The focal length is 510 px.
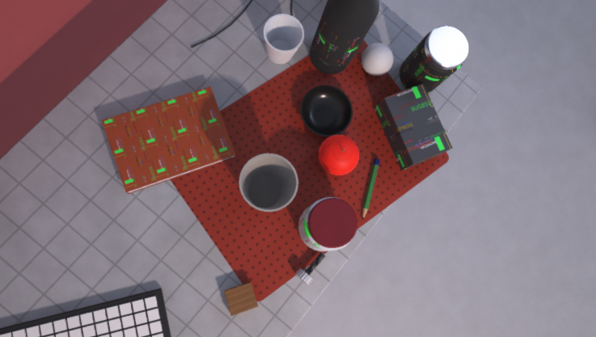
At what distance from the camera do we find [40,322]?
0.766 meters

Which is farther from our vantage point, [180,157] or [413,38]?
[413,38]

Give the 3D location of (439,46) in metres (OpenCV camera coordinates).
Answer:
(0.224, -0.193, 0.796)

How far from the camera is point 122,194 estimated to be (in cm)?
82.7

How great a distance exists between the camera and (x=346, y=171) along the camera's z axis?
0.835 metres

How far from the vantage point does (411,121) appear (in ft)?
2.768

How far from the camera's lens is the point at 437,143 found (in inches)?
33.19

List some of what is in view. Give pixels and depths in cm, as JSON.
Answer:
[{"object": "pencil", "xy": [370, 187], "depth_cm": 87.1}, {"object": "bolt", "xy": [310, 269], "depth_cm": 82.5}, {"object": "ball", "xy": [377, 59], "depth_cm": 86.7}, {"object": "cup", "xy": [282, 37], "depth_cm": 89.7}]

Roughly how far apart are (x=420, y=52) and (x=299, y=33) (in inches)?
7.99

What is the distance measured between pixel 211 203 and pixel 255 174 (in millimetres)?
88

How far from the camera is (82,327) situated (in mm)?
772

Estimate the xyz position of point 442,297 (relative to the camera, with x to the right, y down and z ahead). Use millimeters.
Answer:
(492, 440, 1708)

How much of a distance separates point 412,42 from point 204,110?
40.7cm

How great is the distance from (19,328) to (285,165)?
0.461 meters

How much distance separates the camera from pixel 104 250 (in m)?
0.808

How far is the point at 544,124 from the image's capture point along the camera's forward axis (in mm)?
1873

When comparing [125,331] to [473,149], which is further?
[473,149]

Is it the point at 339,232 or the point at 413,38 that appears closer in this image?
the point at 339,232
